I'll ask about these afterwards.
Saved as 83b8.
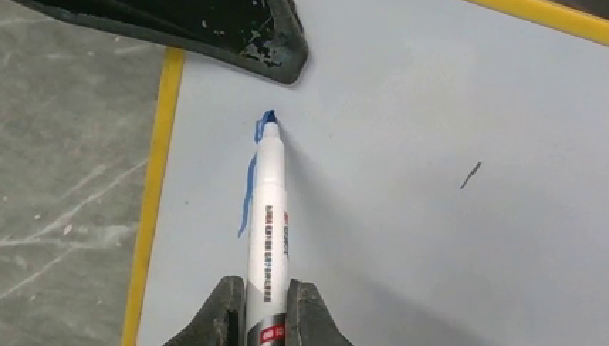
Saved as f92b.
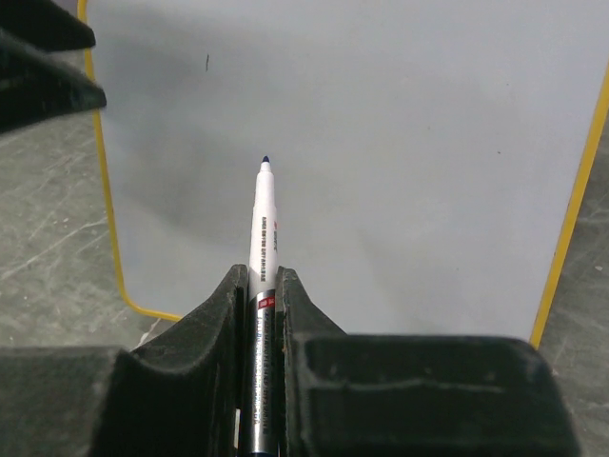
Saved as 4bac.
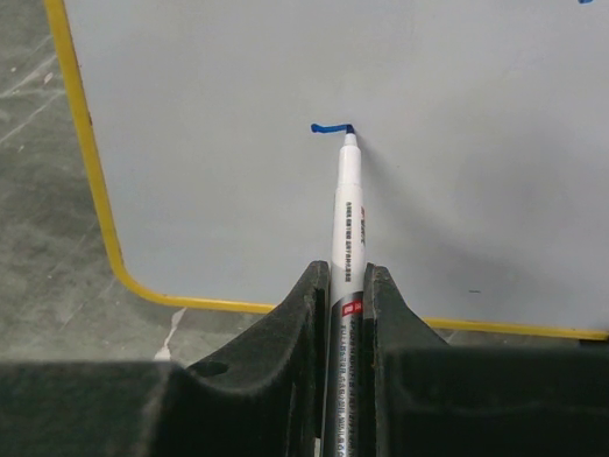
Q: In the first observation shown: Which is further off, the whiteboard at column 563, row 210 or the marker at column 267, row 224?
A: the whiteboard
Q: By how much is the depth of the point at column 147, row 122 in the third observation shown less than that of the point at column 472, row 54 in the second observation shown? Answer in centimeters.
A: 4.4 cm
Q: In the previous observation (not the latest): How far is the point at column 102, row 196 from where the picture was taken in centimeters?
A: about 49.8 cm
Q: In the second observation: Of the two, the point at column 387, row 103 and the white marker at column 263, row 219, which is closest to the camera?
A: the white marker at column 263, row 219
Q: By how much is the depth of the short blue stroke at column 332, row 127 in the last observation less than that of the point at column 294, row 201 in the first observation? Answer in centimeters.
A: 3.0 cm
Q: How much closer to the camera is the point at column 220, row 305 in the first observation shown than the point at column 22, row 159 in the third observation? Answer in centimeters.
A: 17.8 cm
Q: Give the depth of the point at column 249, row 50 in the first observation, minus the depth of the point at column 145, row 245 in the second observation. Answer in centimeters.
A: -16.6 cm
